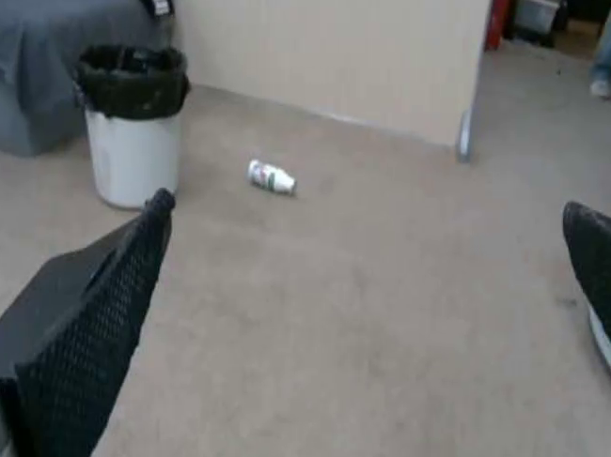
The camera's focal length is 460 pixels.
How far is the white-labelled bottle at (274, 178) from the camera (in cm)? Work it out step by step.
Real span ≈ 14.1 cm
Edge pixels: (247, 170), (295, 185)
Span in pixels = √((295 − 247)² + (185 − 170)²) = 50 px
Distance from the camera = focal length × real span ÷ span in pixels = 460 × 14.1 ÷ 50 = 129.7 cm
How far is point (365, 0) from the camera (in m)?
1.723
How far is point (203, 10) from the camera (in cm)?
182.8
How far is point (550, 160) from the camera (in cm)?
187.0
